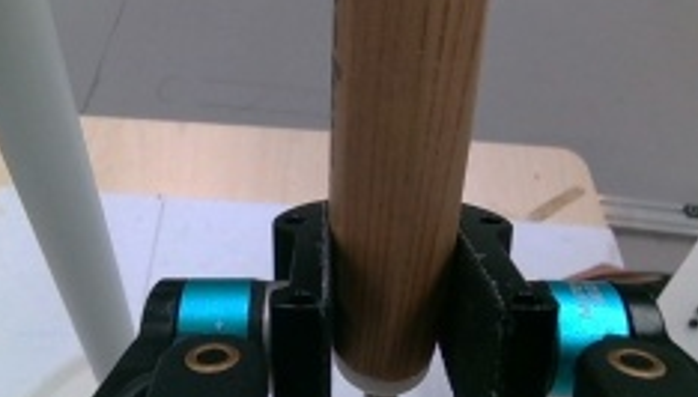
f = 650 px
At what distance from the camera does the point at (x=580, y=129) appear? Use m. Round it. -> 1.5 m
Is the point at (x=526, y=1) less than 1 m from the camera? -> nope
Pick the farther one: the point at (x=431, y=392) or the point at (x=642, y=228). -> the point at (x=642, y=228)
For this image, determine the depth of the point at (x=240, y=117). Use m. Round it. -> 1.4 m
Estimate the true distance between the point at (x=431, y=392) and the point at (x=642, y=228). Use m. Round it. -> 1.0 m
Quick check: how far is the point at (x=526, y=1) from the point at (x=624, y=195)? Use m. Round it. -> 0.7 m
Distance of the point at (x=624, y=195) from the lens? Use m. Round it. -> 1.4 m
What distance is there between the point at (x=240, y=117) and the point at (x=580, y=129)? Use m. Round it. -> 0.8 m
